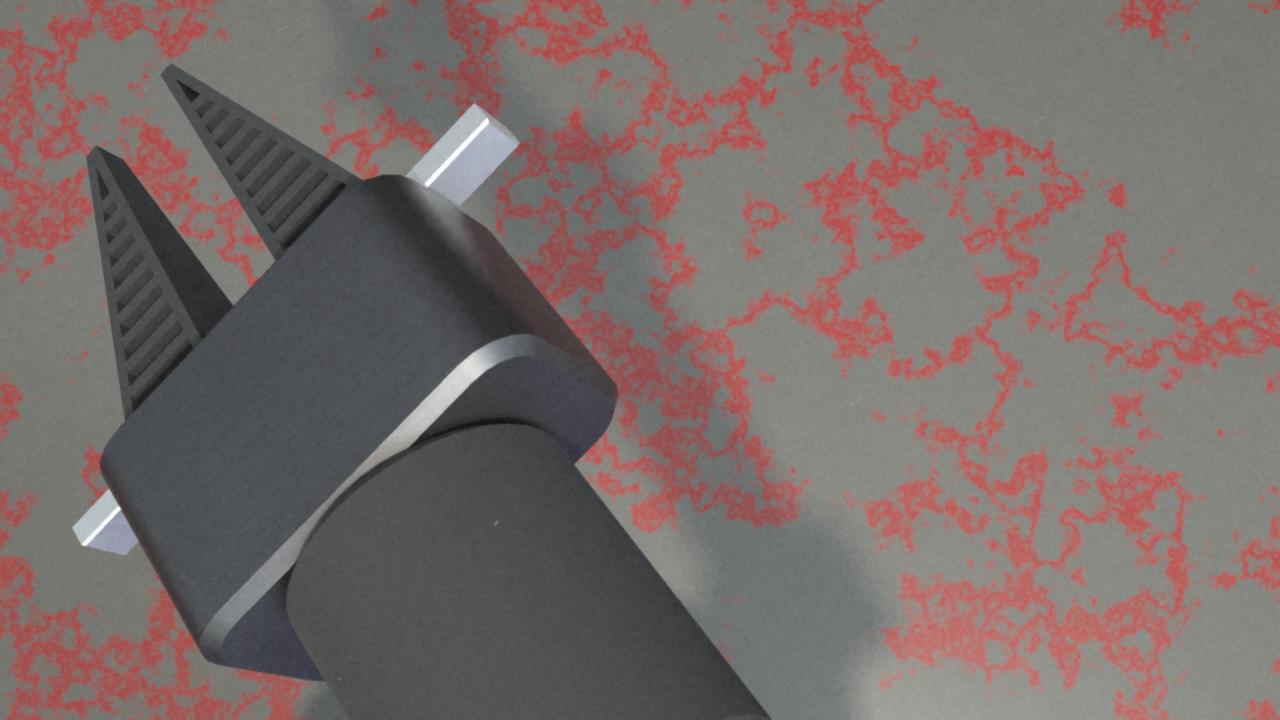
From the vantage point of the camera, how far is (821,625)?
1.469 meters

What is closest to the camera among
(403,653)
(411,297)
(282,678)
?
(403,653)

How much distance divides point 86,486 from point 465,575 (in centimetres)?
132.8

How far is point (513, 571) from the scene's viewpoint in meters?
0.262

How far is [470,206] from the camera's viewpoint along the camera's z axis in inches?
60.92

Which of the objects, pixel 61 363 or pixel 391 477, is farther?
pixel 61 363

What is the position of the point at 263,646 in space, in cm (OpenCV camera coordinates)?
(-6.9, 5.2, 29.7)

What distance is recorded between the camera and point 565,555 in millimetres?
266

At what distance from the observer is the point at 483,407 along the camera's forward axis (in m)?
0.285

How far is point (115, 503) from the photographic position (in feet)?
1.081

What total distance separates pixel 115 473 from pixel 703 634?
118mm

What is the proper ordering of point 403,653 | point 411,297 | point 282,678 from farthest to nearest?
1. point 282,678
2. point 411,297
3. point 403,653

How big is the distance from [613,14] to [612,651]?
1385mm

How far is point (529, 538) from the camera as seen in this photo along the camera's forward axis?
0.267m

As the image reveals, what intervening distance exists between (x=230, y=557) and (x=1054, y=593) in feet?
4.201

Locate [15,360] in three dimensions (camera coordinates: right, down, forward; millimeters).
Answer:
(-585, 0, 1520)

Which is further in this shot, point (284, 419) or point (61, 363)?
point (61, 363)

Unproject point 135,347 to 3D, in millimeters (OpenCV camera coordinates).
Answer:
(-104, -3, 336)

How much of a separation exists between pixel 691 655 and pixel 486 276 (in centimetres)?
7.8

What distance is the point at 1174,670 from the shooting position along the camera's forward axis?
4.789ft

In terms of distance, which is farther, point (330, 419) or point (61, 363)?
point (61, 363)

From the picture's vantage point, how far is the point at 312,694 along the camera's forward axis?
1.459m

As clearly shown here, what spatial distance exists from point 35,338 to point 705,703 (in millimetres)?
1399
